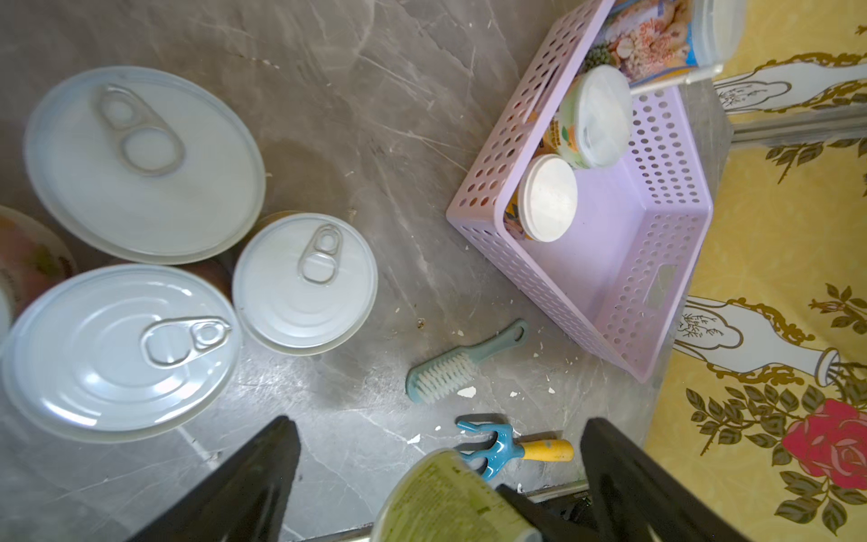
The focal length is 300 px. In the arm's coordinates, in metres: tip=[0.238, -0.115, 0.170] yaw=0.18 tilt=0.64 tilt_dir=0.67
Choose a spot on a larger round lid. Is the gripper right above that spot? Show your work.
Larger round lid: at (146, 168)
Going straight down, the gripper lands at: (340, 325)
Gap right in the picture: about -0.076 m
Gap up in the picture: about 0.081 m
Picture right, in the arm's axes = (cos(yaw), sin(yaw)) = (cos(0.18), sin(0.18)) = (0.984, 0.179)
Picture up, in the arm's axes = (-sin(yaw), cos(yaw)) = (-0.179, 0.984)
Move = gap right * picture right + gap up * picture up = -0.076 * (0.984, 0.179) + 0.081 * (-0.179, 0.984) = (-0.089, 0.066) m
New position = tip + move = (0.238, -0.115) + (-0.089, 0.066) = (0.149, -0.049) m
Distance to move = sqrt((-0.089)^2 + 0.066^2) = 0.111 m
Lined up (within 0.02 m)? 0.111 >= 0.02, so no
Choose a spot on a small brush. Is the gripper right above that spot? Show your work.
Small brush: at (444, 373)
Going straight down, the gripper lands at: (340, 325)
Gap right in the picture: about 0.107 m
Gap up in the picture: about -0.084 m
Picture right, in the arm's axes = (cos(yaw), sin(yaw)) = (cos(0.18), sin(0.18)) = (0.984, 0.179)
Picture up, in the arm's axes = (-sin(yaw), cos(yaw)) = (-0.179, 0.984)
Move = gap right * picture right + gap up * picture up = 0.107 * (0.984, 0.179) + (-0.084) * (-0.179, 0.984) = (0.120, -0.064) m
New position = tip + move = (0.238, -0.115) + (0.120, -0.064) = (0.358, -0.179) m
Distance to move = sqrt(0.120^2 + (-0.064)^2) = 0.136 m
Lined up (within 0.02 m)? 0.136 >= 0.02, so no
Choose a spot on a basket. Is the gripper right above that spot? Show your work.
Basket: at (606, 279)
Going straight down, the gripper lands at: (340, 325)
Gap right in the picture: about 0.404 m
Gap up in the picture: about -0.040 m (measured in the arm's xy plane; from this camera angle, the point appears above the landing spot)
Picture right, in the arm's axes = (cos(yaw), sin(yaw)) = (cos(0.18), sin(0.18)) = (0.984, 0.179)
Picture up, in the arm's axes = (-sin(yaw), cos(yaw)) = (-0.179, 0.984)
Move = gap right * picture right + gap up * picture up = 0.404 * (0.984, 0.179) + (-0.040) * (-0.179, 0.984) = (0.405, 0.033) m
New position = tip + move = (0.238, -0.115) + (0.405, 0.033) = (0.643, -0.082) m
Distance to move = sqrt(0.405^2 + 0.033^2) = 0.406 m
Lined up (within 0.02 m)? 0.406 >= 0.02, so no
